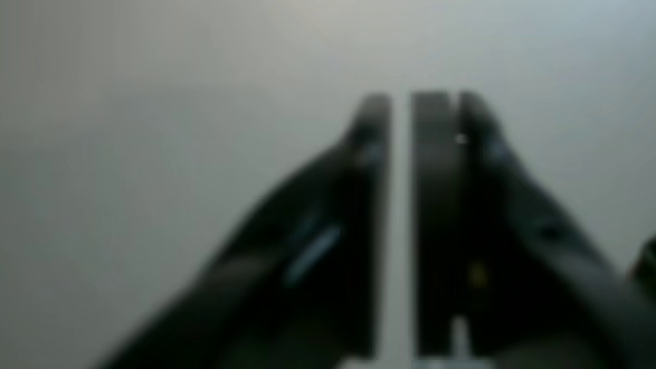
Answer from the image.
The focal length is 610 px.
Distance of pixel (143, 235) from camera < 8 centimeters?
No.
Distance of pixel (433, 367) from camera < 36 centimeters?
Yes.
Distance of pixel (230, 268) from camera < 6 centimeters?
No.
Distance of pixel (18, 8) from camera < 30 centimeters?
Yes.
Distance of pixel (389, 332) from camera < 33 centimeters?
Yes.
